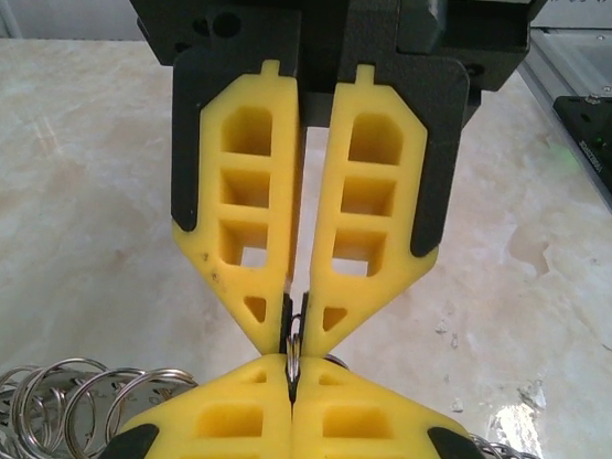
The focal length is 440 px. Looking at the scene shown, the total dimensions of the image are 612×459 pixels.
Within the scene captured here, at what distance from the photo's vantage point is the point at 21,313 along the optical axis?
263mm

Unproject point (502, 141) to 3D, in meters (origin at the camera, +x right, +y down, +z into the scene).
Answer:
(0.181, -0.081, 0.404)

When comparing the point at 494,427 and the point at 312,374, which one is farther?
the point at 494,427

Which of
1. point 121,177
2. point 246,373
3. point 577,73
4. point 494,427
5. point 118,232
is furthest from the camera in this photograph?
point 577,73

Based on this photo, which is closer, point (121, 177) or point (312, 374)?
point (312, 374)

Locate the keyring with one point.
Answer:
(293,356)

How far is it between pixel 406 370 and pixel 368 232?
6.86 inches

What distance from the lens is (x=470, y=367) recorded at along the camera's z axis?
24.3cm

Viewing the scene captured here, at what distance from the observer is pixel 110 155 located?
385 millimetres

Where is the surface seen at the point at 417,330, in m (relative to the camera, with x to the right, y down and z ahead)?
(0.066, 0.060, 0.260)

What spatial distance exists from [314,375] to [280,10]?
75 mm

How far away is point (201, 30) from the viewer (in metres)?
0.108

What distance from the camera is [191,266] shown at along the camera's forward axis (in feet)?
0.960

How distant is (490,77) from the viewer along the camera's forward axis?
121 mm

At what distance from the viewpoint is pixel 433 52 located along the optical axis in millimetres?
87

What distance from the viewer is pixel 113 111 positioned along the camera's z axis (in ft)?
1.442

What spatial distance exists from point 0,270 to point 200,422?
0.951 ft

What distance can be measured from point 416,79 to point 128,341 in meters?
0.228
